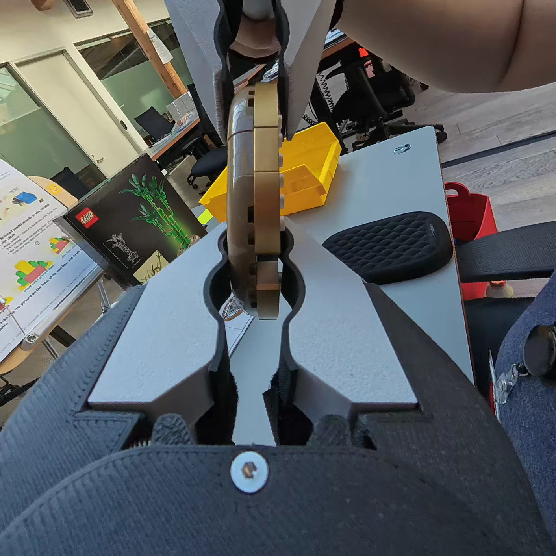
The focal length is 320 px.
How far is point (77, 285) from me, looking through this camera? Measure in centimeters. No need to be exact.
It's roughly 57cm from the lens.
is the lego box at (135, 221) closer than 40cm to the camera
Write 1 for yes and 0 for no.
0
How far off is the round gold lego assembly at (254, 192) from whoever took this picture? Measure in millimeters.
Looks like 95mm.
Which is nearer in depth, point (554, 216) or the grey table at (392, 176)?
I'd say the grey table at (392, 176).
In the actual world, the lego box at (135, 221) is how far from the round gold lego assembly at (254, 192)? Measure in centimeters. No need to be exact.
It comes to 52cm.
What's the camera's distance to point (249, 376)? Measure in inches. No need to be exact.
The depth is 17in.
